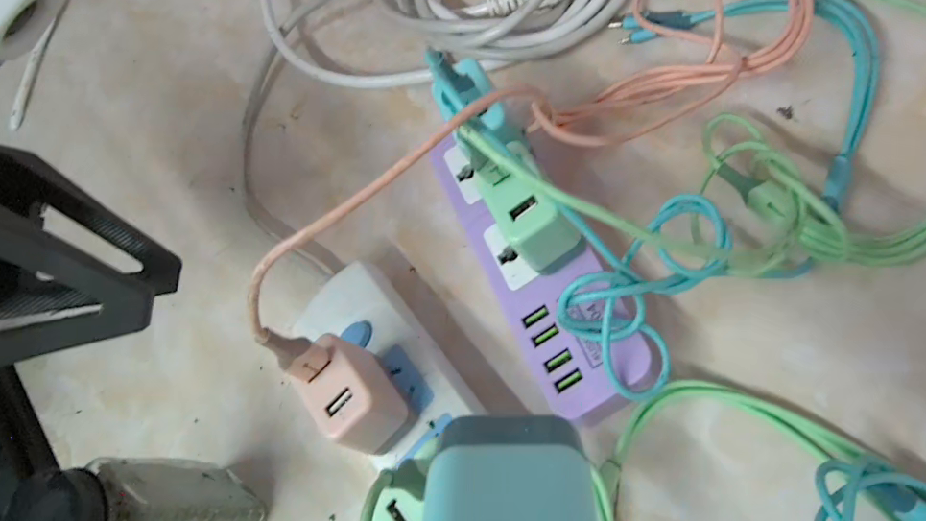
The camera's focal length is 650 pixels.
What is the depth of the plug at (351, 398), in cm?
27.3
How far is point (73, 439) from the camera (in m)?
0.394
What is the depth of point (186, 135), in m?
0.447
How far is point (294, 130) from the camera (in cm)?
41.7
